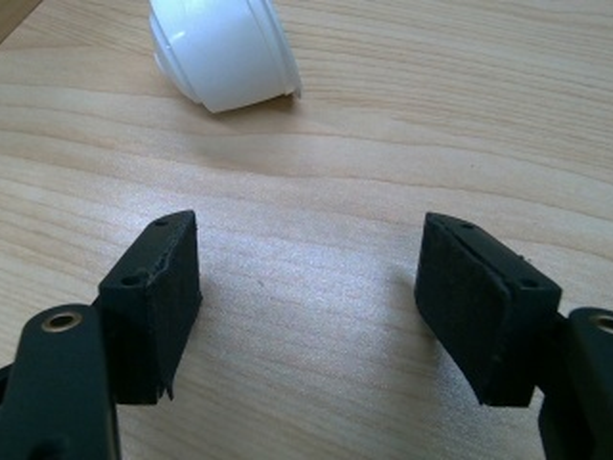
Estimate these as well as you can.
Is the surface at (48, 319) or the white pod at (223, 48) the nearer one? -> The surface at (48, 319)
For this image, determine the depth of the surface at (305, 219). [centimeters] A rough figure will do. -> 12 centimeters
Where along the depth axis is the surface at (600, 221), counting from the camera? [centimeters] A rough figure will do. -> 13 centimeters
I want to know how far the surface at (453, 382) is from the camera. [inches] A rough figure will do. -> 4 inches
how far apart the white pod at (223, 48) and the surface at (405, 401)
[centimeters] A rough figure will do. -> 10 centimeters
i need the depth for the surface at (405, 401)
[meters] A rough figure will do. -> 0.10 meters
